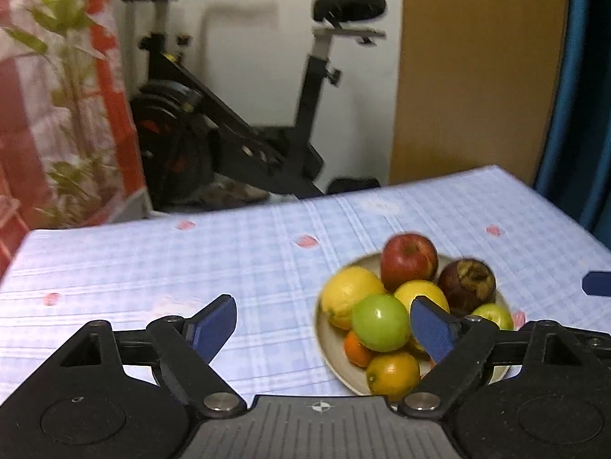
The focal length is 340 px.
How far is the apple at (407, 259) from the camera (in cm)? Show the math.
Physical size ≈ 5.4 cm
Endpoints: (379, 268), (436, 250)
Size in the image = √((436 - 379)² + (268 - 250)²) = 60 px
Distance = focal length × physical size / size in the image = 340 × 5.4 / 60 = 30.6 cm
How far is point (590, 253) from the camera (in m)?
0.36
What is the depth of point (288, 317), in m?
0.31
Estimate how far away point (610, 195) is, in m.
0.46
